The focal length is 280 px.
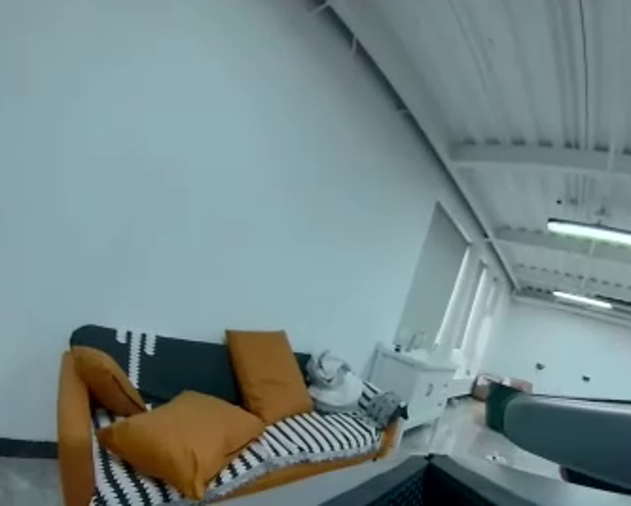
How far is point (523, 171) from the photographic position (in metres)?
2.361

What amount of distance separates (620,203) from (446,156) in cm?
186.8

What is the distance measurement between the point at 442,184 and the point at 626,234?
6.426ft

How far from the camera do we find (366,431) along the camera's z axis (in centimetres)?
143.3

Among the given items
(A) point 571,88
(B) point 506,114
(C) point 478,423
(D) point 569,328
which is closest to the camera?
(A) point 571,88

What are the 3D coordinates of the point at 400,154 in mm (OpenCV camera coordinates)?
(675, -864, 2380)

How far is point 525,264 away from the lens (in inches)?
163.94

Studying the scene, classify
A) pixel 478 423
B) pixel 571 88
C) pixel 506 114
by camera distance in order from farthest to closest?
pixel 478 423
pixel 506 114
pixel 571 88

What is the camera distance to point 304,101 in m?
1.764

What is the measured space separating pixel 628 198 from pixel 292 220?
2.998 meters

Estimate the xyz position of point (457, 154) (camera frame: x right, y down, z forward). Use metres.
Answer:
(1.279, -1.006, 2.506)

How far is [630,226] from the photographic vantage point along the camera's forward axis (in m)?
1.901

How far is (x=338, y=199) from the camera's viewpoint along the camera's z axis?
2.022 meters

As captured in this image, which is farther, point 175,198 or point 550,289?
point 550,289

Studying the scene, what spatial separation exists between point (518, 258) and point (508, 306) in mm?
1115

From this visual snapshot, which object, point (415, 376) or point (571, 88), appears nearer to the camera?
point (571, 88)

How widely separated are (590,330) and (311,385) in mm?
5213

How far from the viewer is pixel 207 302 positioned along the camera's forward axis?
5.035 feet

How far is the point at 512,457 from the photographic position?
6.534ft

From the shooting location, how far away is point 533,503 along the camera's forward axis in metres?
0.043

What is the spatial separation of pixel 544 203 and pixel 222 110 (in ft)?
10.471

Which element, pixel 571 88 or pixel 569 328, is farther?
pixel 569 328

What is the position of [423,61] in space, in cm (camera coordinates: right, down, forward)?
(67.6, -146.6, 191.4)
